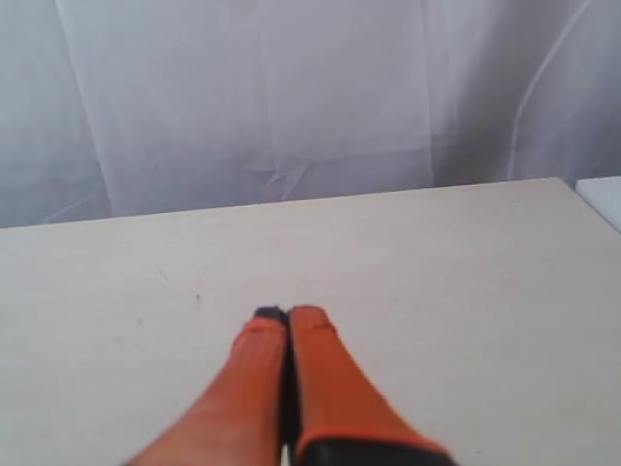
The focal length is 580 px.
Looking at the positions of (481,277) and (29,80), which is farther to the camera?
(29,80)

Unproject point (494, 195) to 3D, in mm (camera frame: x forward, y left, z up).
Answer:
(712, -223, 46)

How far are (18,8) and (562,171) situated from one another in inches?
29.73

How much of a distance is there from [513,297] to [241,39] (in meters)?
0.44

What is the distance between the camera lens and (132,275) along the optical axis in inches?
24.14

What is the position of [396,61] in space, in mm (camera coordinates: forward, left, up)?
(741, -112, 221)

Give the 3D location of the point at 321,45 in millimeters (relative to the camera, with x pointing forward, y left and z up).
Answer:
(726, -14, 239)

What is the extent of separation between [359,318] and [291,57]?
0.37 m

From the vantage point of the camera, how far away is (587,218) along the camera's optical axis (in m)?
0.66

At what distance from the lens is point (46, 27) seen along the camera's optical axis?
27.79 inches

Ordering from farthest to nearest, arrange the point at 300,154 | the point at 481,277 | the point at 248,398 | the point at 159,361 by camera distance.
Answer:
the point at 300,154, the point at 481,277, the point at 159,361, the point at 248,398

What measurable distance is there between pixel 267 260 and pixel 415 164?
0.30 metres

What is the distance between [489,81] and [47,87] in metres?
0.58

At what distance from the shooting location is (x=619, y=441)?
0.41 meters

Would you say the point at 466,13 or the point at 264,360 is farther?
the point at 466,13

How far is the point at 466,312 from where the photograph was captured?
532 millimetres

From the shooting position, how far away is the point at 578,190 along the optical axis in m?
0.72

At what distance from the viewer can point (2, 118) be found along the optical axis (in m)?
0.77

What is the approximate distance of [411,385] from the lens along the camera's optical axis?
463 mm

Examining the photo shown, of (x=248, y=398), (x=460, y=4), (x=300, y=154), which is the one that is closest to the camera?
(x=248, y=398)

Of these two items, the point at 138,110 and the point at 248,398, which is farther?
the point at 138,110

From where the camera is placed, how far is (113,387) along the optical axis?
1.570 ft

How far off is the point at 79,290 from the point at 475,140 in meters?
0.54
